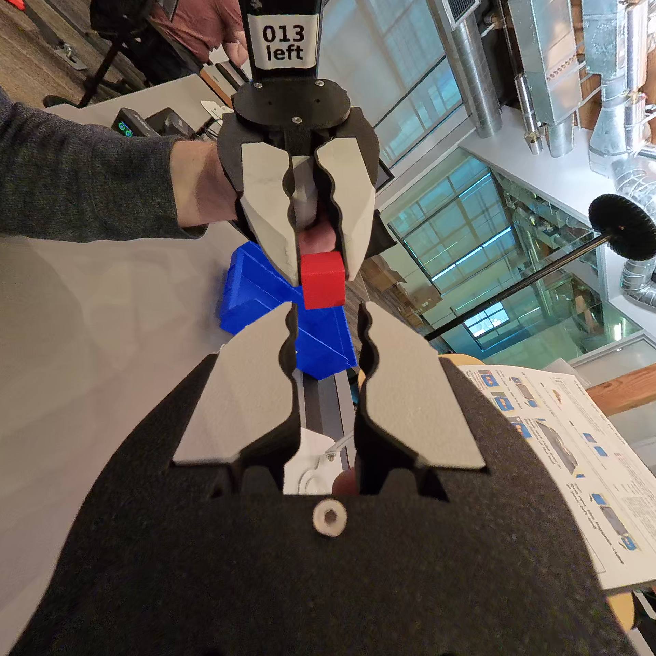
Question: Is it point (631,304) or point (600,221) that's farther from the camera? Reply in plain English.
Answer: Of point (631,304) and point (600,221), the one with the larger depth is point (631,304).

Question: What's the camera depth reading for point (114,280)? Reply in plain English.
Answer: In this image, the depth of point (114,280) is roughly 38.0 cm.

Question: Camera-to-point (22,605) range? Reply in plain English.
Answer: Seen from the camera, point (22,605) lies at a depth of 19.2 cm.

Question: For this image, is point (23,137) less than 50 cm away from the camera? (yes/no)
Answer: yes

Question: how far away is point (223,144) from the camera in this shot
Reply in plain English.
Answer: The camera is separated from point (223,144) by 15.8 cm.

